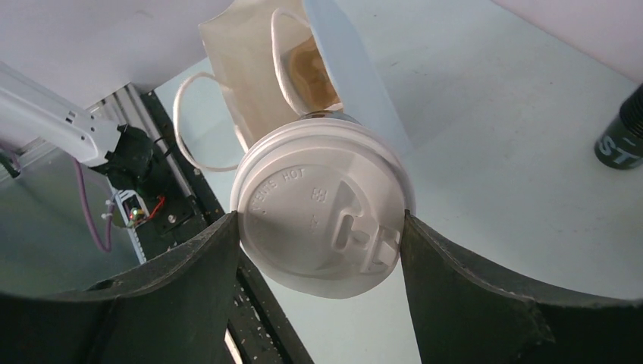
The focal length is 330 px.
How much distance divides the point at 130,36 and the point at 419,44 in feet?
2.016

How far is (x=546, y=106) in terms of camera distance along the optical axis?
565mm

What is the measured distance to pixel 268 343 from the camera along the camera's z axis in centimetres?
46.9

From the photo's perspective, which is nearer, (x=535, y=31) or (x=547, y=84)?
(x=547, y=84)

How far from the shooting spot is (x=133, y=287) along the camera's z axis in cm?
7.0

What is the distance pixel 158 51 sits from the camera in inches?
29.65

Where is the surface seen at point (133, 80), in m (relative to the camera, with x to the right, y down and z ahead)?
(-0.451, -0.241, 0.764)

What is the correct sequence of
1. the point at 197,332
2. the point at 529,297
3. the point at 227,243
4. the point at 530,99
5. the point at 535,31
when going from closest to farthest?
1. the point at 529,297
2. the point at 197,332
3. the point at 227,243
4. the point at 530,99
5. the point at 535,31

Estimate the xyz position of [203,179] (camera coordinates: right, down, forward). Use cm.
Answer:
(-22.9, -0.5, 61.8)

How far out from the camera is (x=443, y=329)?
9.4cm

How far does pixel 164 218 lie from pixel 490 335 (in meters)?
0.605

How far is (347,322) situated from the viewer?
466 millimetres

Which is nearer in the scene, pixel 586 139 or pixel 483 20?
pixel 586 139

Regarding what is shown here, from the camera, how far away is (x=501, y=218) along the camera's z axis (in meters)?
0.494

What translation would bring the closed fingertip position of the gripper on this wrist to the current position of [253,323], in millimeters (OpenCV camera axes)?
(-104, 193, 335)

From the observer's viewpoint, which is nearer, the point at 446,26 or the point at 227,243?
the point at 227,243

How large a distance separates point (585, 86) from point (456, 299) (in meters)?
0.676

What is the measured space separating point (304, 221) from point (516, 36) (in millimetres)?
702

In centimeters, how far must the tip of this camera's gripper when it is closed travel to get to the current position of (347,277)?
3.0

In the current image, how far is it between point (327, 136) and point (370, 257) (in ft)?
0.185

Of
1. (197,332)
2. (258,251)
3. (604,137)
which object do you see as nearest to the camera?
(197,332)

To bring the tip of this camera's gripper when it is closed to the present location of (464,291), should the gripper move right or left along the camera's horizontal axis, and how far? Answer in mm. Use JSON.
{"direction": "right", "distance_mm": 36}

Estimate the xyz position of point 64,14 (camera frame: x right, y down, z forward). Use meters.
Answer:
(-0.486, -0.313, 0.604)

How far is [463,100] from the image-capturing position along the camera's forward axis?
59.7 cm

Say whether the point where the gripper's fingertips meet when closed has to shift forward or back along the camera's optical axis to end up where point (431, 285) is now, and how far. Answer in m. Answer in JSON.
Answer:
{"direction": "back", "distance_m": 0.046}

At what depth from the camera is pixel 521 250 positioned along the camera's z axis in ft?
1.542

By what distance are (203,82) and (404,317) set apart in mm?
623
